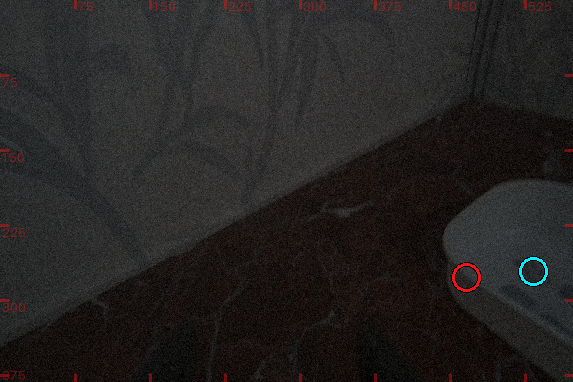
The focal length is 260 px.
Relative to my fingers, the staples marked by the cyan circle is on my right.
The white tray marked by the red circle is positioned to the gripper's right.
